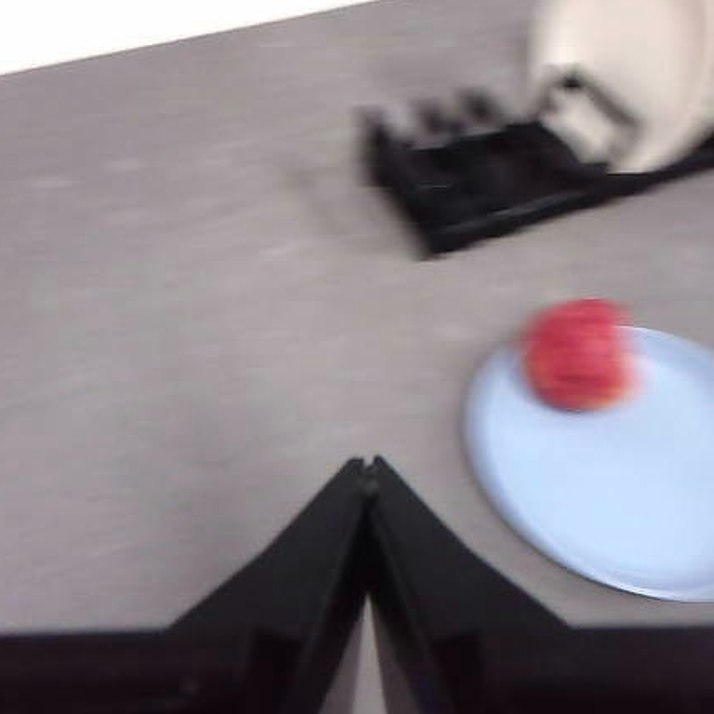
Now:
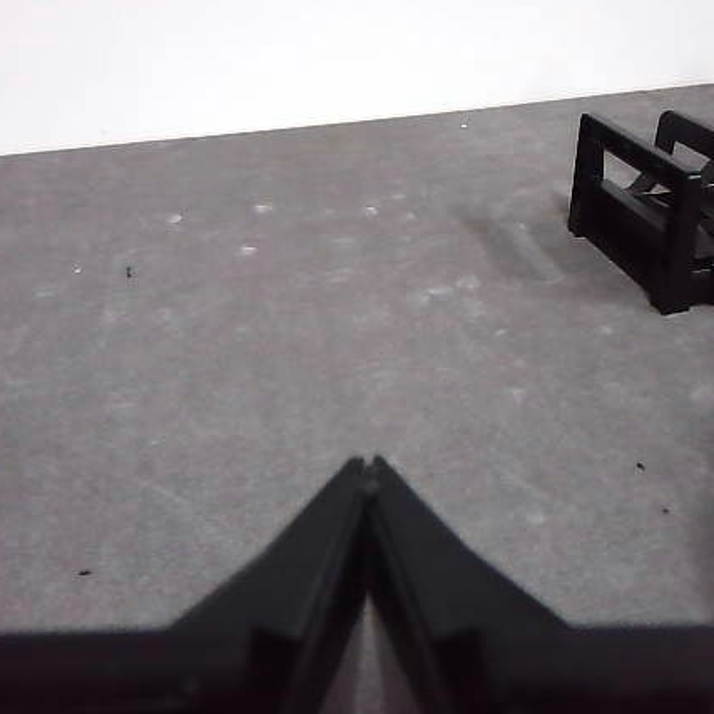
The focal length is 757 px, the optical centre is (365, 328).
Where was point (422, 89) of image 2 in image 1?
[240, 3]
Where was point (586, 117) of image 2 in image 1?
[371, 105]
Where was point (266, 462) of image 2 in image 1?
[178, 415]
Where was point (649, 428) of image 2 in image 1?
[409, 360]
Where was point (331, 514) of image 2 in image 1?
on the gripper
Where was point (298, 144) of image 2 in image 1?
[136, 75]
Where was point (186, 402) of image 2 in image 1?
[112, 374]
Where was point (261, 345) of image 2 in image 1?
[154, 317]
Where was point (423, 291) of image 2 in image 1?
[264, 253]
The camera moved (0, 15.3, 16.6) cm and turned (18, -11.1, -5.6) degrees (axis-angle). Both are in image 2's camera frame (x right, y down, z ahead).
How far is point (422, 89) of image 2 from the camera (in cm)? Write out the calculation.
Same point in image 1: (240, 3)
Lens distortion: small
Without the rotation = (240, 3) rotated by (-18, 11.1, 5.6) degrees = (411, 258)
Parallax in y = 258 − 89 = 169 px
Pixels from centre = 258 − 328 = -70 px
Depth = (focal length × move down − pixels from centre × move ahead) ÷ parallax = (757 × 15.3 − (-70) × 16.6) ÷ 169 = (11582.1 − (-1162)) ÷ 169 = 12744.1 ÷ 169 = 75.4 cm
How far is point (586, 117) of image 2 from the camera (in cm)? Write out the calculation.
Same point in image 1: (371, 105)
Lens distortion: small
Without the rotation = (371, 105) rotated by (-18, 11.1, 5.6) degrees = (527, 356)
Parallax in y = 356 − 117 = 239 px
Pixels from centre = 356 − 328 = 28 px
Depth = (focal length × move down − pixels from centre × move ahead) ÷ parallax = (757 × 15.3 − 28 × 16.6) ÷ 239 = (11582.1 − 464.8) ÷ 239 = 11117.3 ÷ 239 = 46.5 cm
